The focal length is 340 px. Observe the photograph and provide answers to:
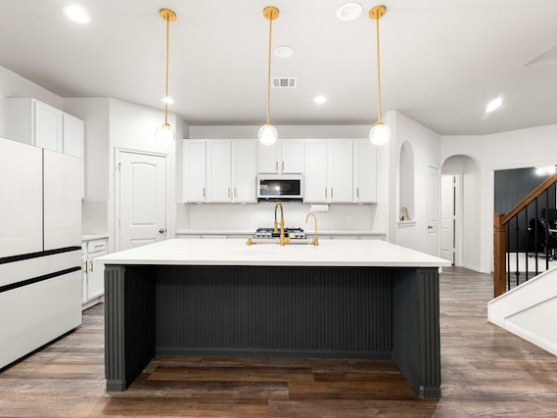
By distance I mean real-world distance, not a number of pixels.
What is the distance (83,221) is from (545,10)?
5.00m

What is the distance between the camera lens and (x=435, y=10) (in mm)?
2468

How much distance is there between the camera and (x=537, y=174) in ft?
29.5

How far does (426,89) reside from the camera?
4053 millimetres

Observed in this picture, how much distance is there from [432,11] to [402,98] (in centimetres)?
193

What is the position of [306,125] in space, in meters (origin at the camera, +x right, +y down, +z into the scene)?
(0.46, -1.37, 5.60)

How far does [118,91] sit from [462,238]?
6617 millimetres

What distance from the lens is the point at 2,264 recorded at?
93.1 inches

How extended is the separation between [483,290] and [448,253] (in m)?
2.31

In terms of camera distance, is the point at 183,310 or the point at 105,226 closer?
the point at 183,310

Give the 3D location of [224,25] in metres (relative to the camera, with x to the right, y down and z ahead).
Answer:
(-0.42, -1.43, 2.65)

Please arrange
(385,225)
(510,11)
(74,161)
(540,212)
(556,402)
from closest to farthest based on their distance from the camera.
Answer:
(556,402) → (510,11) → (74,161) → (385,225) → (540,212)

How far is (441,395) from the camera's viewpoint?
2138 mm

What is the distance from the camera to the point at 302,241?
297 centimetres

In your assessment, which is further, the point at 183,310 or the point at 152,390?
the point at 183,310

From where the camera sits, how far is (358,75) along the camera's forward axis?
143 inches

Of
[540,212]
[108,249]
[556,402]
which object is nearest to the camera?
[556,402]

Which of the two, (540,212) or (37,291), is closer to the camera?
(37,291)

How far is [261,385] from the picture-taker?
2230 mm

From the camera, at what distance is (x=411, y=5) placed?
2.40 meters

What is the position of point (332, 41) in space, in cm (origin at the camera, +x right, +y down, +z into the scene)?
(45, -142, 290)

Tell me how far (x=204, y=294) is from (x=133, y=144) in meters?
2.80

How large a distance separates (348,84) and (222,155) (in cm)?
225
